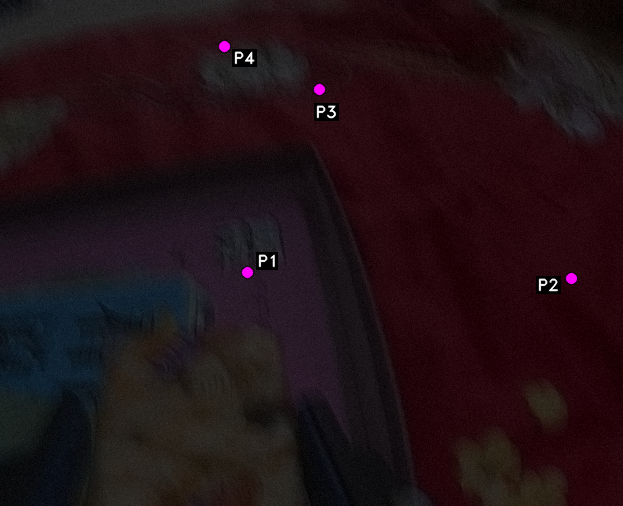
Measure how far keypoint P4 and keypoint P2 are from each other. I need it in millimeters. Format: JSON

{"answer_mm": 386}

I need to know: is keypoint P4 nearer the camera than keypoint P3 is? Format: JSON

{"answer": false}

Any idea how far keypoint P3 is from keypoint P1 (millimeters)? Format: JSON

{"answer_mm": 196}

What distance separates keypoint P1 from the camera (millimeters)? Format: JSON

{"answer_mm": 232}

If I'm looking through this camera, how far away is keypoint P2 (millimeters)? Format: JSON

{"answer_mm": 212}

